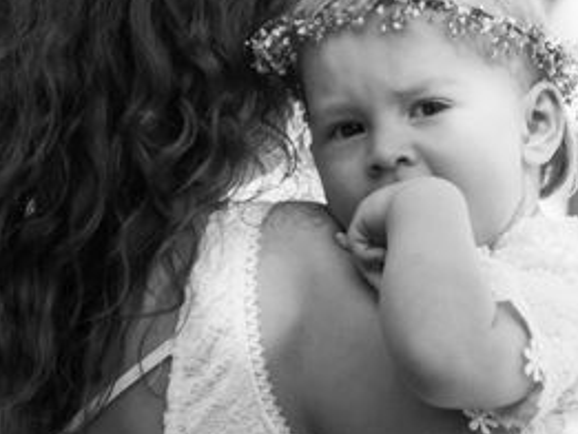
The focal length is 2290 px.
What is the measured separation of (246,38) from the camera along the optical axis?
5.13 ft

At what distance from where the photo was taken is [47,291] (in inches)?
60.3

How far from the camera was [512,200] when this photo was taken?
64.8 inches

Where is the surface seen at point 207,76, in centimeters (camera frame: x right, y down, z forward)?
(-6, -9, 155)

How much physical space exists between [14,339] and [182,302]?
5.0 inches

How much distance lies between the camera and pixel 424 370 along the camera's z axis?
1.37m

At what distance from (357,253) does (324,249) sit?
0.03 m

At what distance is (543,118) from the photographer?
1747mm

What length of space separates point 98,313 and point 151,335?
0.04 metres

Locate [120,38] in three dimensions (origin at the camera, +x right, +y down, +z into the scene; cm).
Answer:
(-11, -12, 155)

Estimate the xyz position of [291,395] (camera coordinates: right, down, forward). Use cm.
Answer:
(0, 11, 146)

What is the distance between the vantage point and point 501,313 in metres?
1.46

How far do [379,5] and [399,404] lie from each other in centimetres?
32

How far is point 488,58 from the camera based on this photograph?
1.66 meters

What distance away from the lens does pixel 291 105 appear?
1645mm

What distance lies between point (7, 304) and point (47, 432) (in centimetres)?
9

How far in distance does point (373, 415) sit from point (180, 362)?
140mm

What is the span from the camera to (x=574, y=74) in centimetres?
177
